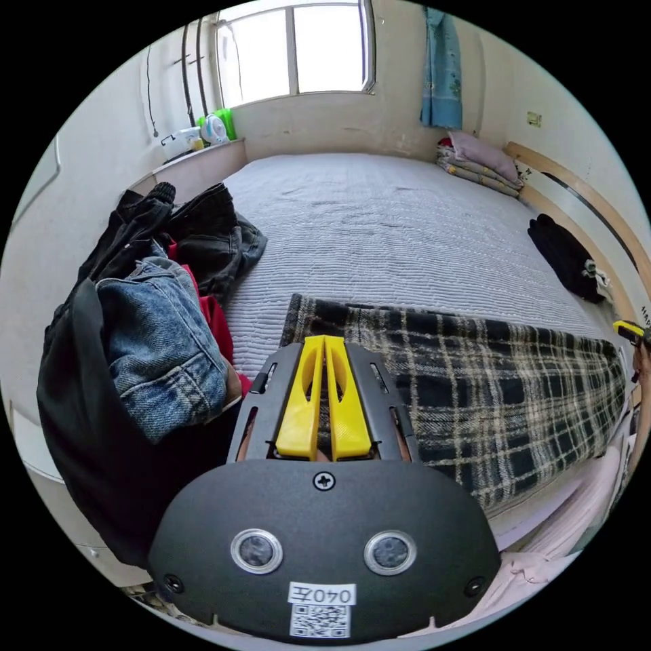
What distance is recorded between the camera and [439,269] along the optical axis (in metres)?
0.379

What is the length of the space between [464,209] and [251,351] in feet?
3.233

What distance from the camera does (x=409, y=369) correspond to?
0.226 m

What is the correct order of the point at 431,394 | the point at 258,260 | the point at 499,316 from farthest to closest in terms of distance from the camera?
1. the point at 258,260
2. the point at 499,316
3. the point at 431,394

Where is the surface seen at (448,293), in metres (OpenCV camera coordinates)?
(0.239, -0.074, 0.336)

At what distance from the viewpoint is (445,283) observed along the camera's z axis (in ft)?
1.157

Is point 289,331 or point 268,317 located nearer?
point 289,331

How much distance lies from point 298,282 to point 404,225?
1.250ft

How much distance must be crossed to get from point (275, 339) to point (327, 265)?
196 mm

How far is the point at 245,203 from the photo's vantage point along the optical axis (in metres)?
0.654

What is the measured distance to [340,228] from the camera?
1.566ft

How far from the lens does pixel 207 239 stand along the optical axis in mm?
321

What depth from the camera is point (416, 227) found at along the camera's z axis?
1.600 feet

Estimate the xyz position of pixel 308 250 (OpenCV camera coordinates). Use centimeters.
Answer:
(-5.0, -18.7, 42.1)

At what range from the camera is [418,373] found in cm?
22.2

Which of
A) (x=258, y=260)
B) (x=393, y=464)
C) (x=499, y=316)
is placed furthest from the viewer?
(x=258, y=260)

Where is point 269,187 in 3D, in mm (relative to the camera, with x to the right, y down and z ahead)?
(-292, -697, 749)

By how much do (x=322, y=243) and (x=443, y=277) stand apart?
29.3 cm

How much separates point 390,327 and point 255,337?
0.673 ft

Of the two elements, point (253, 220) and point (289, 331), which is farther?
point (253, 220)

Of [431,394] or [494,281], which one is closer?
[431,394]

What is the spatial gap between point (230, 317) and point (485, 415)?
16.88 inches

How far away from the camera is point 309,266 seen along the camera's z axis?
38.6cm
